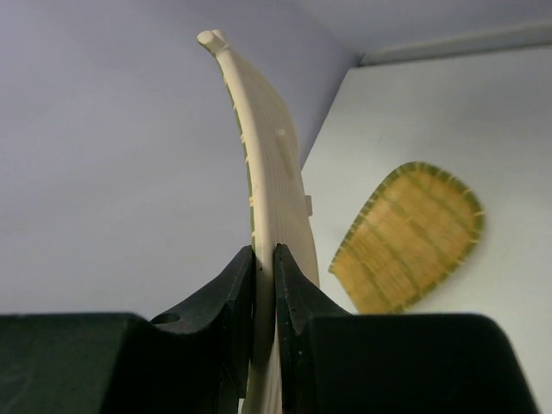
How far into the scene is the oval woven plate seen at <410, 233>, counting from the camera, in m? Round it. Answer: 0.44 meters
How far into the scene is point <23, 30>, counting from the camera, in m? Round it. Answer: 0.48 meters
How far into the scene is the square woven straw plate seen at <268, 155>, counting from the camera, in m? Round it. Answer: 0.14 meters
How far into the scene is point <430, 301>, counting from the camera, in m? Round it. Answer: 0.39 meters
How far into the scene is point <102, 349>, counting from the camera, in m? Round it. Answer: 0.03 meters
